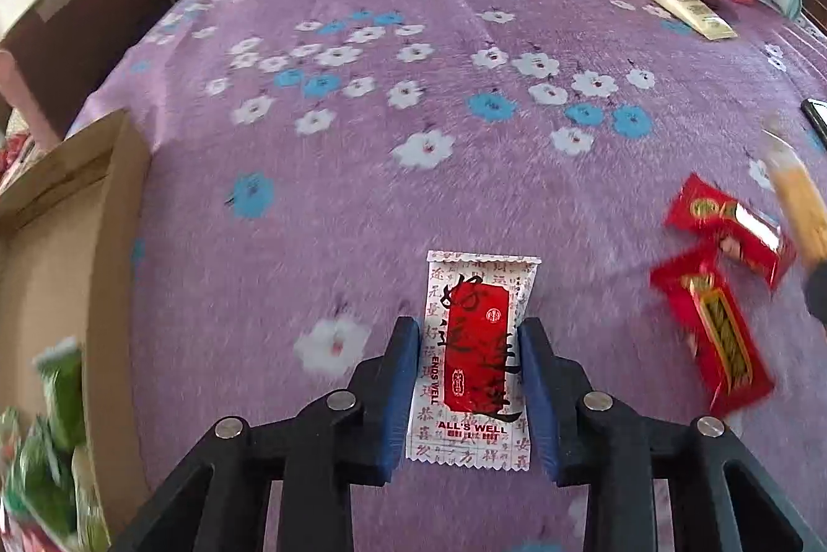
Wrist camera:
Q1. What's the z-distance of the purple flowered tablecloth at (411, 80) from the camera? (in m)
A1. 0.198

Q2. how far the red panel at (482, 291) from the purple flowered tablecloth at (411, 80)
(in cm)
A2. 13.1

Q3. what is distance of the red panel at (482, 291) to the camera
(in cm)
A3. 12.5

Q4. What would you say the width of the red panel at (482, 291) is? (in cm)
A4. 1.9

